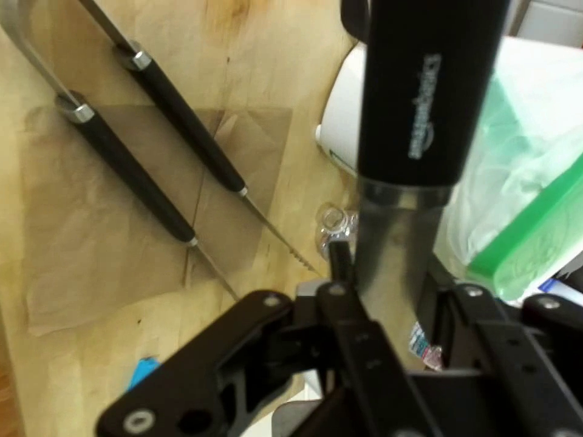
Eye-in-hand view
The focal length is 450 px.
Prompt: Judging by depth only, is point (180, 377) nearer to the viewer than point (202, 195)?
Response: yes

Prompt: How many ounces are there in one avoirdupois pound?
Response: Sixteen ounces

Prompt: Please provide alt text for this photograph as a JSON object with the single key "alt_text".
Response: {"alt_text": "A black gripper holding a black-handled metal utensil over a wooden surface, with two similar-handled tools lying to the left."}

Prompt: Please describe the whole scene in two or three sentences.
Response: A black gripper holds a metal utensil with a black handle above a light wooden surface. To the left, two more black-handled metal tools lie across a flat brown sheet that resembles paper. To the right are a white object, clear plastic and a bright green item.

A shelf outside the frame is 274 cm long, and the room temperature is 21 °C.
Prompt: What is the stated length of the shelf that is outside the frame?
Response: The shelf is stated to be 274 cm long.

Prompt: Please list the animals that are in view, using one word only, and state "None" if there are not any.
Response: None

